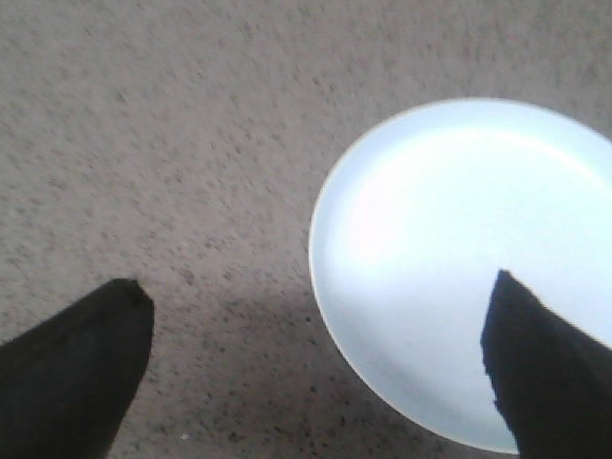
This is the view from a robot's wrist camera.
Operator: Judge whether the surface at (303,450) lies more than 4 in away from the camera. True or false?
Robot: true
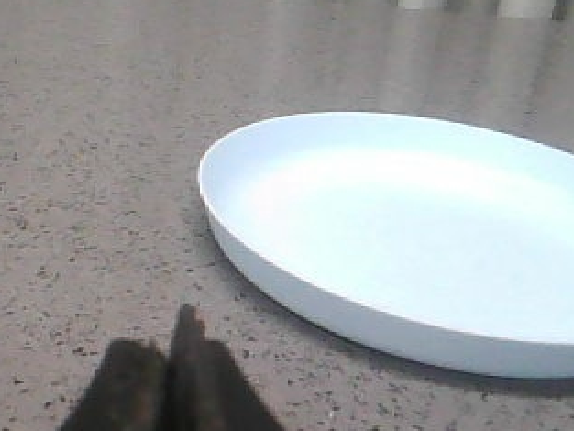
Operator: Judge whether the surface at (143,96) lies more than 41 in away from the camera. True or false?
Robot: false
